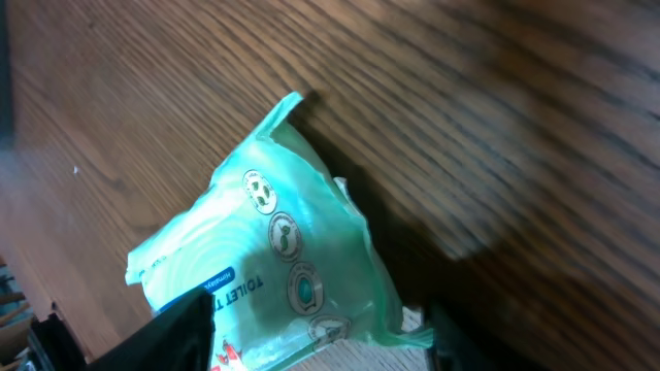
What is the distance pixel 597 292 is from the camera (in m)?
0.075

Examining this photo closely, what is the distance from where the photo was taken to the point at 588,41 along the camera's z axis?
6.8 cm

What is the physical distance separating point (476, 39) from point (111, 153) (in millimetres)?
189

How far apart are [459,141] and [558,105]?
0.86 inches

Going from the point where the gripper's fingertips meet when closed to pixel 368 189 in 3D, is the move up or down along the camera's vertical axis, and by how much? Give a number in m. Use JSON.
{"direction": "up", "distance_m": 0.033}

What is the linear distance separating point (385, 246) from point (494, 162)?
0.131 feet

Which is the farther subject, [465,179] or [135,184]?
[135,184]

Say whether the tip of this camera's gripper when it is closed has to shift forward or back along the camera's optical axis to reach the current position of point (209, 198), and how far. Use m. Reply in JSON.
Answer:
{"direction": "forward", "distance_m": 0.020}

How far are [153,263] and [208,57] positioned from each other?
84 mm

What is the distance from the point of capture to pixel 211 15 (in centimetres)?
12.3

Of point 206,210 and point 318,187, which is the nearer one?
point 318,187

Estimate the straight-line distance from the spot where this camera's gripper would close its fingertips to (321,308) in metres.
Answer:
0.002

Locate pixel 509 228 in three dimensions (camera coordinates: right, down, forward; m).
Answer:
(0.045, 0.011, 0.082)

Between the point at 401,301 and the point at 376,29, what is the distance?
8.0 centimetres

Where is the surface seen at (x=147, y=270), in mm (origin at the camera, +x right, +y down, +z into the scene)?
(-72, 35, 134)

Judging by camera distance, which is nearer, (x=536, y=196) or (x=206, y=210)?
(x=536, y=196)

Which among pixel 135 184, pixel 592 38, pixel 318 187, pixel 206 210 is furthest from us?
pixel 135 184

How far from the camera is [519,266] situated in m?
0.083

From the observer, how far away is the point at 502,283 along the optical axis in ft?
0.282

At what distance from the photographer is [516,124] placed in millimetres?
77

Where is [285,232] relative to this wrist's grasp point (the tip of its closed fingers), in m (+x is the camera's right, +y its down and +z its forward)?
(-0.012, -0.021, 0.004)

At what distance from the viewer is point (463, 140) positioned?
3.32 inches

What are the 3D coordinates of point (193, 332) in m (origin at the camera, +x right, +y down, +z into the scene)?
(-0.030, 0.033, 0.074)

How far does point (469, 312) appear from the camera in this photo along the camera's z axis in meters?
0.092

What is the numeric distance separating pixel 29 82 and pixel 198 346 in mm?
255

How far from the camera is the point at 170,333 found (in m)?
0.066

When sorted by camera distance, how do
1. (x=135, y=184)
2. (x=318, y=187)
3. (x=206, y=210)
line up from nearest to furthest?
(x=318, y=187)
(x=206, y=210)
(x=135, y=184)
